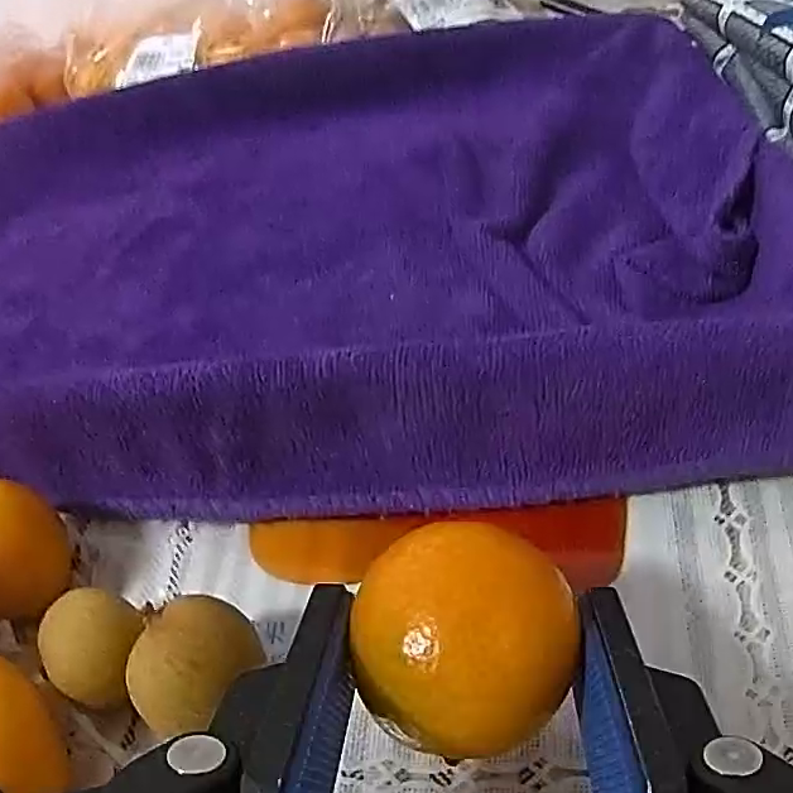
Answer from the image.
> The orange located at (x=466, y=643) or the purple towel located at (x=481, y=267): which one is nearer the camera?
orange
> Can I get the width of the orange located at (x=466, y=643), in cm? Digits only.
3.5
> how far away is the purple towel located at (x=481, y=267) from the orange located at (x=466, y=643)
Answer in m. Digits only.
0.135
